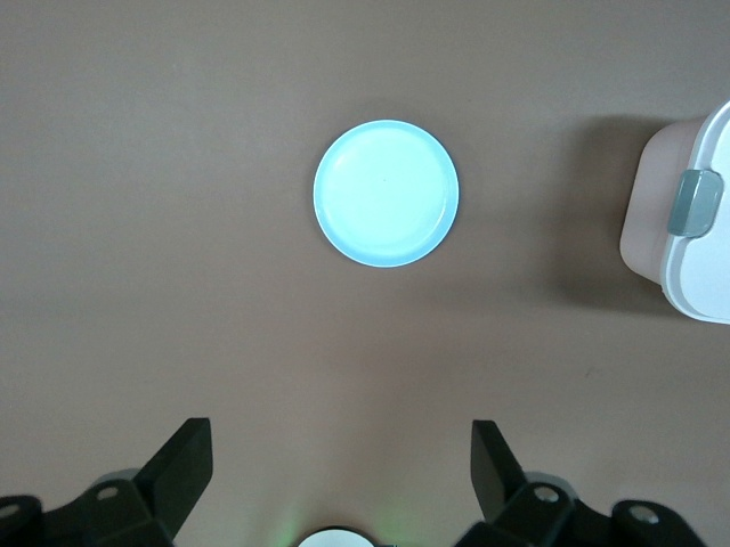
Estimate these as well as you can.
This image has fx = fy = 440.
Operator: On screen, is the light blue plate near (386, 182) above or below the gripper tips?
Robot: above
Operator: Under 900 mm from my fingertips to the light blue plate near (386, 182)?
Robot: yep
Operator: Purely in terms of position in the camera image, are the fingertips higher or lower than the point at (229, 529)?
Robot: higher
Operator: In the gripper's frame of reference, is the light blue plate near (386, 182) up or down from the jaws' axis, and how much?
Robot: up by 149 mm
